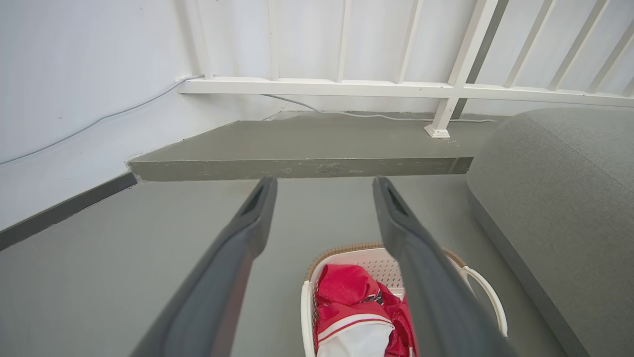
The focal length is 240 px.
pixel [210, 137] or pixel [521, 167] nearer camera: pixel [521, 167]
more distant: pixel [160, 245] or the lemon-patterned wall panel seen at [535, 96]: not in the image
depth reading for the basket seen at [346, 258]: 17 inches
